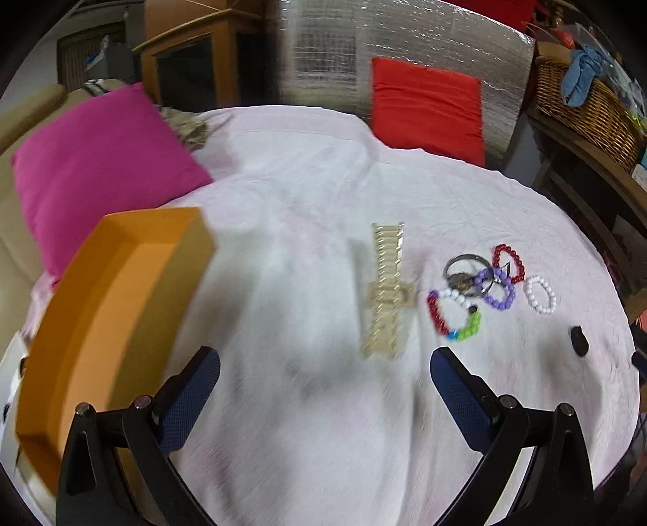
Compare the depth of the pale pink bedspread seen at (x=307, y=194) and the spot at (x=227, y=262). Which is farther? Probably the pale pink bedspread seen at (x=307, y=194).
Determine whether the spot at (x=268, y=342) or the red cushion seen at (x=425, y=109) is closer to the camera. The nearer one is the spot at (x=268, y=342).
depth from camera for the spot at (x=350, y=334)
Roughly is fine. Approximately 23 centimetres.
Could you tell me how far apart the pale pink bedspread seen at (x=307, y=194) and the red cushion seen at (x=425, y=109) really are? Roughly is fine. I get 58 centimetres.
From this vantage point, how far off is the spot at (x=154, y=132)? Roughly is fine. Approximately 34 centimetres.
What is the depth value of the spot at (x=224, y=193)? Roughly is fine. I'd say 39 centimetres.
